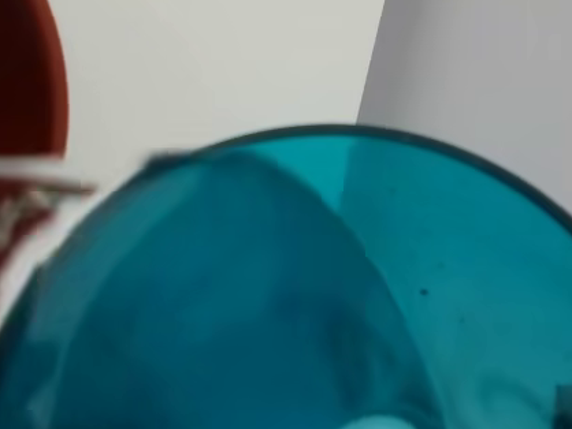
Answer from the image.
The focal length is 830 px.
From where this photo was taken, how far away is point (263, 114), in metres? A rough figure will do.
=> Depth: 0.37 m.
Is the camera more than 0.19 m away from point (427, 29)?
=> yep
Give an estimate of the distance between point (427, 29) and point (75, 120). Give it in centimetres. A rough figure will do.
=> Just about 22 cm.
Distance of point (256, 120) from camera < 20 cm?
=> nope
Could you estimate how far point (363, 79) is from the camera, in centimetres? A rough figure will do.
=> Looks like 44 cm.
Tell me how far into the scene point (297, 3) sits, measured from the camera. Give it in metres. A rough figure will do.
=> It's roughly 0.37 m from the lens.
